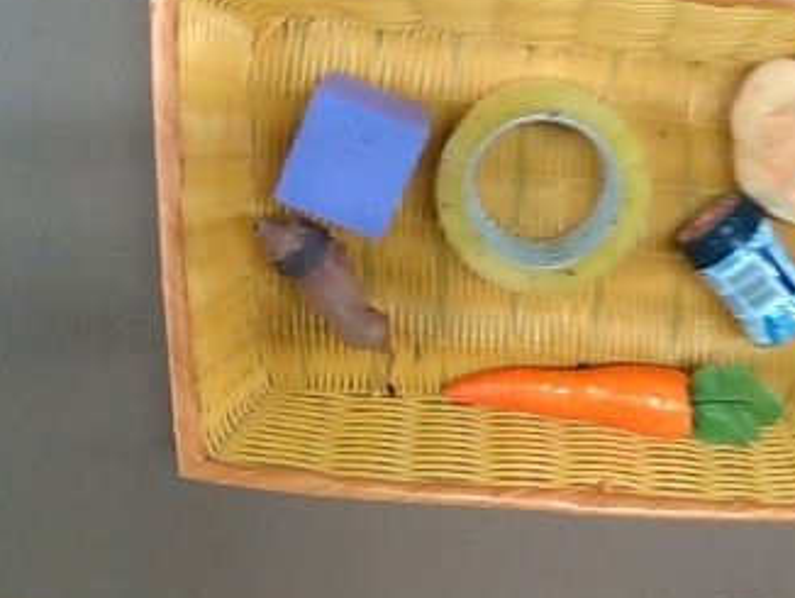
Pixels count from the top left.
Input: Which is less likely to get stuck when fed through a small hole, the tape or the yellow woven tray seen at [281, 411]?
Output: The tape.
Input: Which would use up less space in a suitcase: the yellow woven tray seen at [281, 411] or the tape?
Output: The tape.
